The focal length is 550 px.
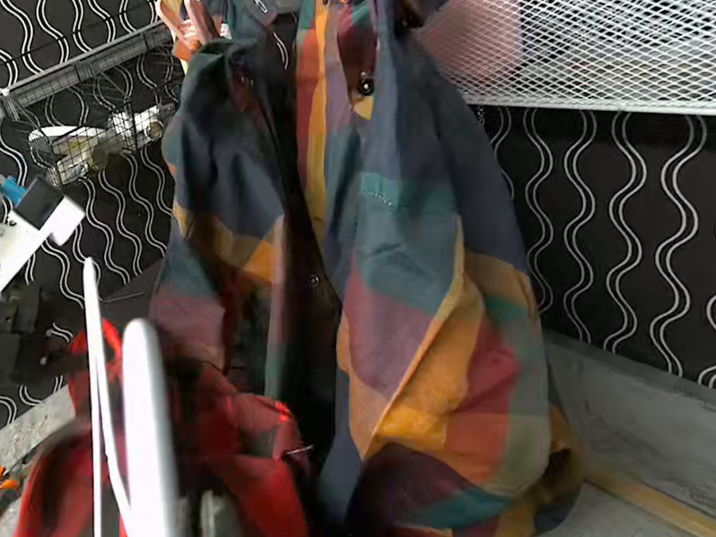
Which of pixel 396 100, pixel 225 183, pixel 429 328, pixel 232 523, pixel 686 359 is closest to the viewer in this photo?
pixel 232 523

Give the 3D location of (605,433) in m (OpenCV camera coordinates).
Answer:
(0.214, 0.139, 0.606)

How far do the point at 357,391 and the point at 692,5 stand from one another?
0.942ft

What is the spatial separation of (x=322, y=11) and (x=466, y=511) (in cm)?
37.1

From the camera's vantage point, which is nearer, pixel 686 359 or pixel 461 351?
pixel 461 351

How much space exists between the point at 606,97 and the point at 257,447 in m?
0.337

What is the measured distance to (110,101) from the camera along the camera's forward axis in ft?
2.467

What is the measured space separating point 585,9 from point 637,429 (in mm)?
365

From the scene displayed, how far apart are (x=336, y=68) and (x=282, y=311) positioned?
18.4 centimetres

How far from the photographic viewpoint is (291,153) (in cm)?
54.1

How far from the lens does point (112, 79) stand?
0.747 meters

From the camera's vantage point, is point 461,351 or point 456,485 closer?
point 461,351

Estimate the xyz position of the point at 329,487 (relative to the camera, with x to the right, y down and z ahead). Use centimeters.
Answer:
(-2.5, 14.2, 40.6)

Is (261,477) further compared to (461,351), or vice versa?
(261,477)

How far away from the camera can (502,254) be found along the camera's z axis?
1.155 ft

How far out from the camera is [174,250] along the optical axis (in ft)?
1.483

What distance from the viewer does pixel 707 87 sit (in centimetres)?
39.6

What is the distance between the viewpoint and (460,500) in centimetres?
36.9

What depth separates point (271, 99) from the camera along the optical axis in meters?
0.495

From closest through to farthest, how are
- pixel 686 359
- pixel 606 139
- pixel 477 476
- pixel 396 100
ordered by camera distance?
pixel 396 100
pixel 477 476
pixel 606 139
pixel 686 359

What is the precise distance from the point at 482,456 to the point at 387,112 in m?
0.181

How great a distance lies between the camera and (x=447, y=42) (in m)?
0.493

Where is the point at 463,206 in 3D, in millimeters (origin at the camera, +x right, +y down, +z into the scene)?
(56, -35, 351)
